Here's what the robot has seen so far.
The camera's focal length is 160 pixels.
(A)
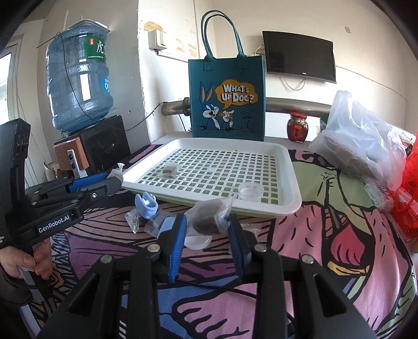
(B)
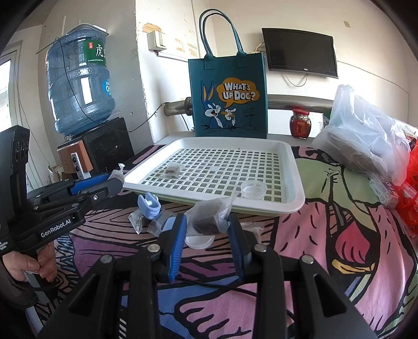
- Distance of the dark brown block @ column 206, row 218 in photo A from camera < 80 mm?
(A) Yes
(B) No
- (B)
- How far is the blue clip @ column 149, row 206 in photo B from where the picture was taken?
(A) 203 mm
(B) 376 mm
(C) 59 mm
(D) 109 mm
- (A)
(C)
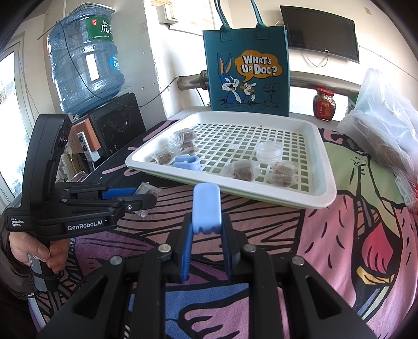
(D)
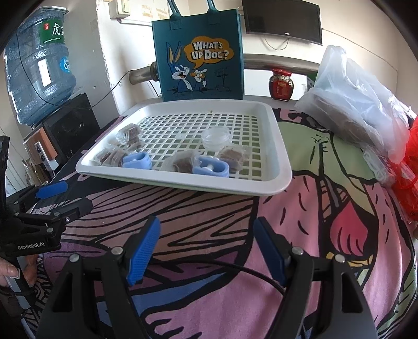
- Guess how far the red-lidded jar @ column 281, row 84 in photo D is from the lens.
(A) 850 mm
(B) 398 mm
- (B)
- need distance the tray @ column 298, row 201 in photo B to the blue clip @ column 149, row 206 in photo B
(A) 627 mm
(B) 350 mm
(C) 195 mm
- (C)
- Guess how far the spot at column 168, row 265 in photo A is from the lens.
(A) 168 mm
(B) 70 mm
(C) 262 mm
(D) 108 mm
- (B)
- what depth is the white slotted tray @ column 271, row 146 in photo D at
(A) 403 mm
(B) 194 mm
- (B)
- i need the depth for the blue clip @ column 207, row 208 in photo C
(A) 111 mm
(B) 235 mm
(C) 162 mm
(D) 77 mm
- (A)
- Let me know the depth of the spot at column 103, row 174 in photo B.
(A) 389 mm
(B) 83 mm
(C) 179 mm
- (C)
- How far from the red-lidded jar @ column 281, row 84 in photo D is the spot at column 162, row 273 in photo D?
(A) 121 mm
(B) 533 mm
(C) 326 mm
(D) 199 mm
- (B)
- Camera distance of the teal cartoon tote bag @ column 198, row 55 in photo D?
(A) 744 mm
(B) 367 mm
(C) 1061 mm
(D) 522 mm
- (B)
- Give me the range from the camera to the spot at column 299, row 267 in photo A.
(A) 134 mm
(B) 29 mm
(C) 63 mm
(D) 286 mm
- (C)
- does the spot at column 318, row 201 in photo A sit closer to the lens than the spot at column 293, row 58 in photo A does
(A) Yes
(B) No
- (A)
